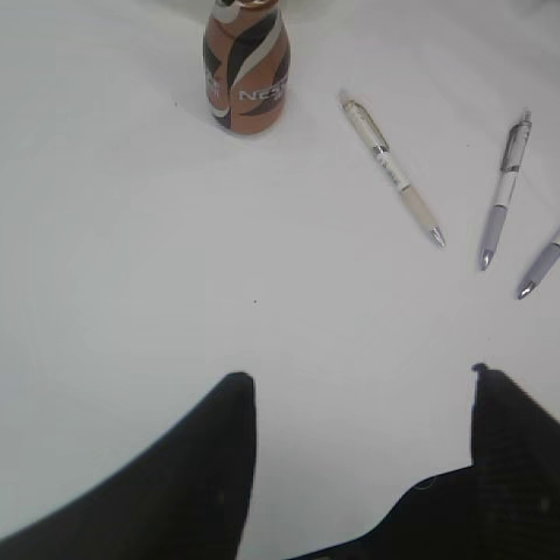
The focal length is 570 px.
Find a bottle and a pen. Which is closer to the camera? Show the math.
Bottle: at (246, 43), depth ≈ 34.4 cm
Pen: at (358, 116), depth ≈ 46.0 cm
Comparison: 34.4 < 46.0
Closer to the camera: bottle
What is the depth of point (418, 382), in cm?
42.4
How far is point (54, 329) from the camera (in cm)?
38.4
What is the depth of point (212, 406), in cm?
10.1
